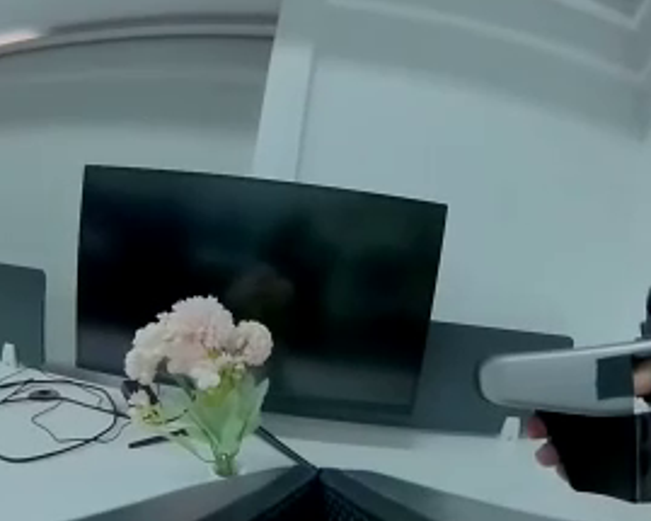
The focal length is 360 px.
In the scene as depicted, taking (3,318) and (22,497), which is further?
(3,318)

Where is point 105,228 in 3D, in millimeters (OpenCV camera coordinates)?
(-371, -59, 562)

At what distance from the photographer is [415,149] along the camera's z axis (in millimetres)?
813

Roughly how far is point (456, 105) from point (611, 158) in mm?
448

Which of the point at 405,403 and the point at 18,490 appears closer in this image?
the point at 18,490

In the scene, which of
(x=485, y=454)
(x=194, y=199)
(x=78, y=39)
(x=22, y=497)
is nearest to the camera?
(x=22, y=497)

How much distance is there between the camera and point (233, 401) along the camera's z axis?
325 millimetres

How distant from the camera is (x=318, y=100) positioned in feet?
2.666

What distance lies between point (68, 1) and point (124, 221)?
0.938m

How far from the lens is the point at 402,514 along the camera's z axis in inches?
2.81

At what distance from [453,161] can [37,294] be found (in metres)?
1.018

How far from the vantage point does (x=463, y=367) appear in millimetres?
728

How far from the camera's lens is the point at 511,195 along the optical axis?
2.670 ft

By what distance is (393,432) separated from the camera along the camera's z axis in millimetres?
716

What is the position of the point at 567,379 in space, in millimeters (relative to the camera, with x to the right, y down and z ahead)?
(111, 52, 144)

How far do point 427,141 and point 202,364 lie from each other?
2.331 feet

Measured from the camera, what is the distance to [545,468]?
1.962 feet

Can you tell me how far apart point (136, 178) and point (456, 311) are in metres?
0.709

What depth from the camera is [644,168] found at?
2.679ft

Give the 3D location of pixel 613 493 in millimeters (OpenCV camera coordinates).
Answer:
(173, 133, 159)

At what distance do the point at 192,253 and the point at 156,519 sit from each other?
54.2 cm

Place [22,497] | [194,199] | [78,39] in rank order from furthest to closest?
[78,39] → [194,199] → [22,497]

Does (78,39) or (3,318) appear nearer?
(3,318)
